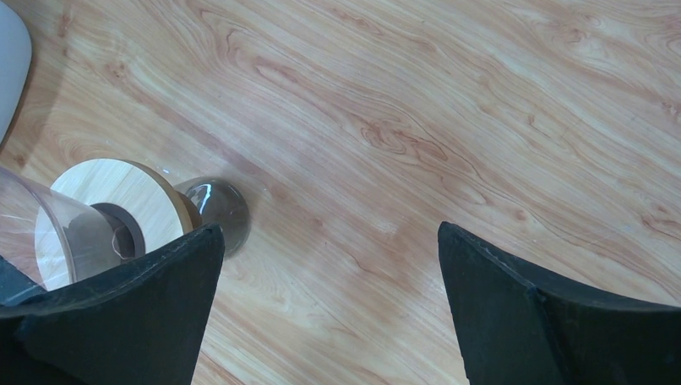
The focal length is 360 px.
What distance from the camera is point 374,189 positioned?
0.344m

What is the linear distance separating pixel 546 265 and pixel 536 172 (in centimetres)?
8.2

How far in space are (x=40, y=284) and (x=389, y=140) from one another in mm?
294

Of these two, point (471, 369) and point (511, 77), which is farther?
point (511, 77)

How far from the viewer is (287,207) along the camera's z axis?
36.0cm

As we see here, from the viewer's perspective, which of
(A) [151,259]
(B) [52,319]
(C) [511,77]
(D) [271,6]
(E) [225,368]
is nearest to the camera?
(B) [52,319]

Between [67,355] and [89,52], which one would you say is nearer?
[67,355]

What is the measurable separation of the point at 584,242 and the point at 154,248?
339mm

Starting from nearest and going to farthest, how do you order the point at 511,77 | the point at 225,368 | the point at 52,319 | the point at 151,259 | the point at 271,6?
1. the point at 52,319
2. the point at 151,259
3. the point at 511,77
4. the point at 271,6
5. the point at 225,368

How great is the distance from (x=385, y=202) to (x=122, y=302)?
0.918 ft

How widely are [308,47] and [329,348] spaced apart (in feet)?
0.971

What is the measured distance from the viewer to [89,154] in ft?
1.312

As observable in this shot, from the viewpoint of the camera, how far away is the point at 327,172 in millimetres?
351

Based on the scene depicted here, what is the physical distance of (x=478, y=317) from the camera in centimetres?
10.9

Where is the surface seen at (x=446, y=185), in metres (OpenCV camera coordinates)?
(0.096, -0.007, 0.332)

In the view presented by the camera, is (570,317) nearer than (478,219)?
Yes

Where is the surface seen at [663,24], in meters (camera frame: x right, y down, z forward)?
(0.259, -0.134, 0.294)

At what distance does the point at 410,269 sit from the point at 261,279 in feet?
0.491

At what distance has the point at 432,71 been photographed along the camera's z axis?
0.328 meters

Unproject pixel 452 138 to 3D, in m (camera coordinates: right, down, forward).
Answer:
(0.101, -0.049, 0.328)

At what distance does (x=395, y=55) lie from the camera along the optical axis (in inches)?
13.13

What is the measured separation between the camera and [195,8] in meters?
0.367

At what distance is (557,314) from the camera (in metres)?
0.071
